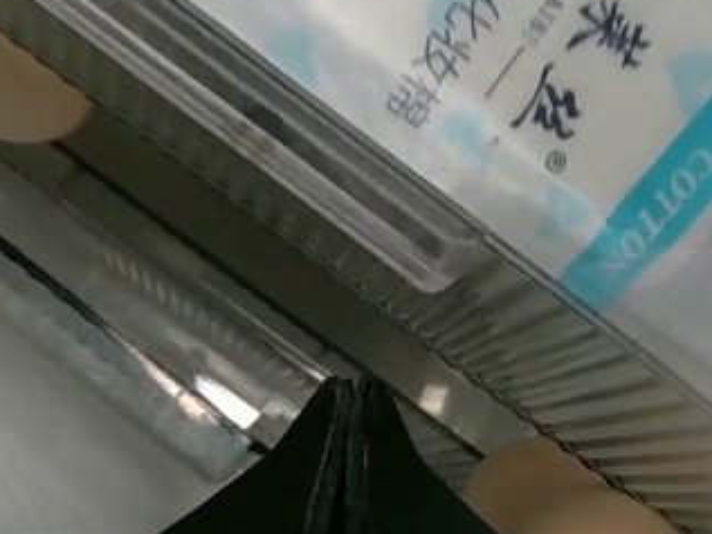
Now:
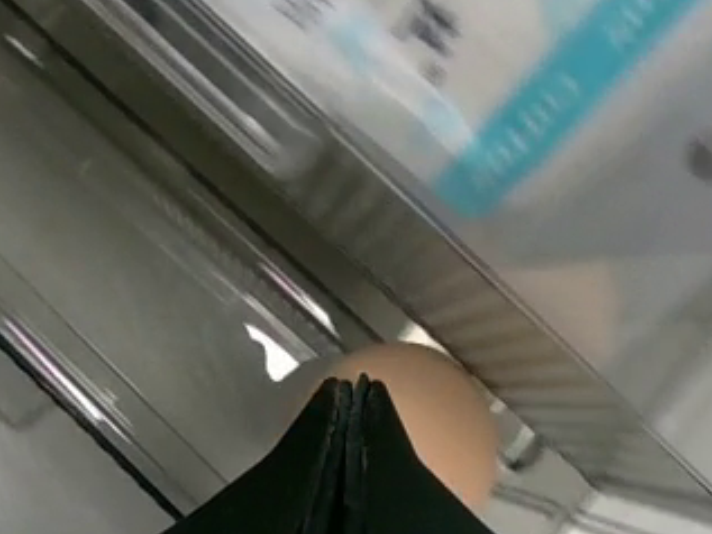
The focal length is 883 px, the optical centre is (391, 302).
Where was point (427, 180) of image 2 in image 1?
[555, 270]
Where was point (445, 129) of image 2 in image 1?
[572, 217]
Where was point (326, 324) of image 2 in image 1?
hidden
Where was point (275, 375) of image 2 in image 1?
hidden
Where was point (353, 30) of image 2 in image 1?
[468, 123]
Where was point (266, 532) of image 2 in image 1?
on the gripper
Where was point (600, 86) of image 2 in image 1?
out of view
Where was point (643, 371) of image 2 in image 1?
out of view
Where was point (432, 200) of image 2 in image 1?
[562, 293]
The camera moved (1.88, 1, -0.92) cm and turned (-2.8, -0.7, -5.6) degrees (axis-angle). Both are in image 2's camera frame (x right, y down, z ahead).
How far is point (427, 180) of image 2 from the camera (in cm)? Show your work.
In image 1: (555, 270)
Lens distortion: small
Without the rotation = (555, 270) rotated by (2.8, 0.7, 5.6) degrees = (571, 243)
Shift in x = 571 - 427 = 144 px
Pixels from centre = 571 - 391 = 180 px
Depth = (focal length * move right - pixels from centre * move ahead) / shift = (883 * 1.88 - 180 * (-0.92)) / 144 = (1660.04 - (-165.6)) / 144 = 1825.64 / 144 = 12.7 cm
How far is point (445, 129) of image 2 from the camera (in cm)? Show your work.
In image 1: (572, 217)
Lens distortion: small
Without the rotation = (572, 217) rotated by (2.8, 0.7, 5.6) degrees = (594, 192)
Shift in x = 594 - 445 = 149 px
Pixels from centre = 594 - 391 = 203 px
Depth = (focal length * move right - pixels from centre * move ahead) / shift = (883 * 1.88 - 203 * (-0.92)) / 149 = (1660.04 - (-186.76)) / 149 = 1846.8 / 149 = 12.4 cm
